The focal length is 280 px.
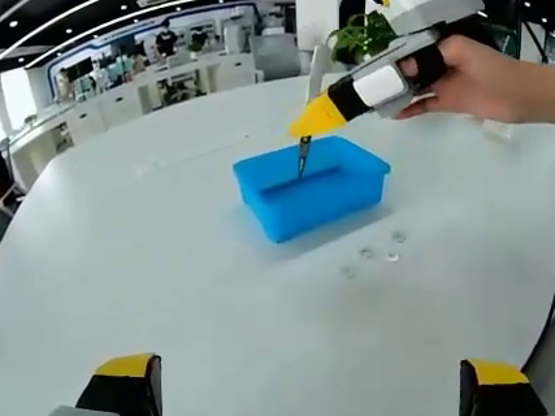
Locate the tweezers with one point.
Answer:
[304,156]

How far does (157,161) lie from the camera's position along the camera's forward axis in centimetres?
53.9

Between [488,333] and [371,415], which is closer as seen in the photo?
[371,415]

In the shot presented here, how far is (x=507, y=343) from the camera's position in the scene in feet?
0.52

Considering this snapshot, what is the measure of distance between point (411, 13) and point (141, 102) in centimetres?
262.3

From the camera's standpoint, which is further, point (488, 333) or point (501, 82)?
point (488, 333)

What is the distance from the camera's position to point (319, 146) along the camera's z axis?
39.5 cm

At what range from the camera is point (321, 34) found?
2714mm

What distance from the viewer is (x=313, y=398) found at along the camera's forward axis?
168 mm

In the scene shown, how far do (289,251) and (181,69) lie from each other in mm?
2760

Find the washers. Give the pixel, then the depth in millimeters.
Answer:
(368, 252), 278 millimeters

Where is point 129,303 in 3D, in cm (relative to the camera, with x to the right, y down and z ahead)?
(-16.8, 10.1, 26.0)

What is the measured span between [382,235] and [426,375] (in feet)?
0.55

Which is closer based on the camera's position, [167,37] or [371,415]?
[371,415]

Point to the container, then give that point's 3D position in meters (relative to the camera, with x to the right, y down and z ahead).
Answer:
(337, 203), at (0.069, -0.005, 0.311)

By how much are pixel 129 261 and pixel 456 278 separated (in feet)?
1.26

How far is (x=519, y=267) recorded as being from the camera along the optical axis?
22.1 cm

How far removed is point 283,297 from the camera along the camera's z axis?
249mm

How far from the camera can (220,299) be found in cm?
25.4

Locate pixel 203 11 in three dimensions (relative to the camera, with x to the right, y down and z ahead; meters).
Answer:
(-1.512, -3.685, 4.040)
